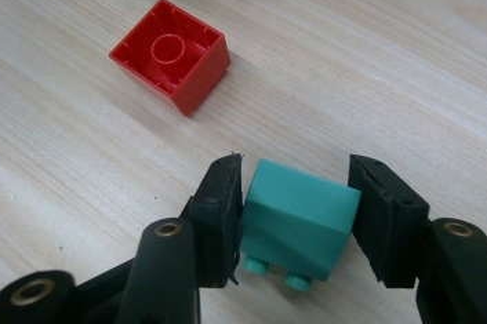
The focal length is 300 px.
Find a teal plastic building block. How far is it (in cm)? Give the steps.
Location: (300, 206)
Edge pixels: (243, 211), (344, 244)
Size in pixels = √((344 − 243)² + (244 − 211)²) = 106 px
Real size ≈ 2.9 cm
Distance from the camera = focal length × real size / size in pixels = 300 × 2.9 / 106 = 8.2 cm
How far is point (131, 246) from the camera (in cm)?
11.6
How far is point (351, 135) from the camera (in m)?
0.125
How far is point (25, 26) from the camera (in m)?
0.144
